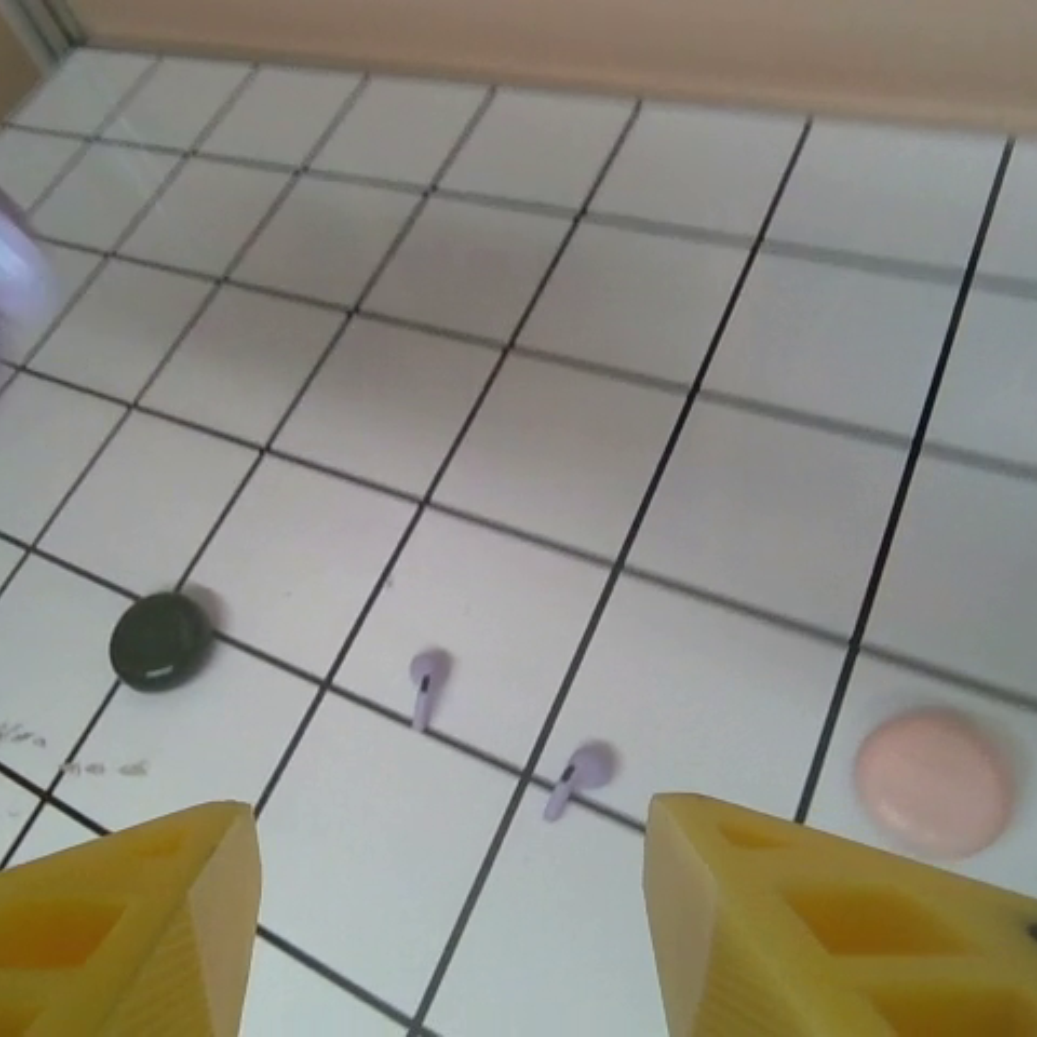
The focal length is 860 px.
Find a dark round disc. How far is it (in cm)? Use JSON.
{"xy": [160, 642], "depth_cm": 39.8}
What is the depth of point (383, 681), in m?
0.380
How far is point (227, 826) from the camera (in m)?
0.082
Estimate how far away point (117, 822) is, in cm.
37.8
